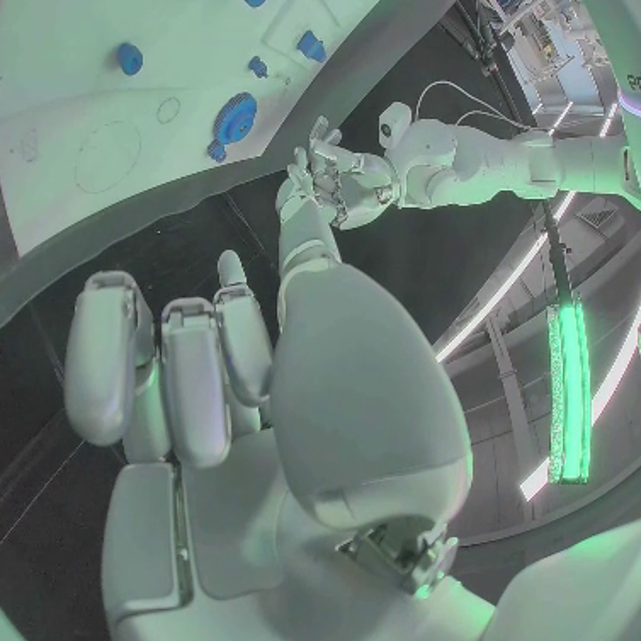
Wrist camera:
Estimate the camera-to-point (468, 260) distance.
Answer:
114.9 centimetres
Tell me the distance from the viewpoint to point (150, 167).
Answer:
17.1 centimetres
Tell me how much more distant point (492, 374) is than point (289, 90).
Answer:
201.0 centimetres
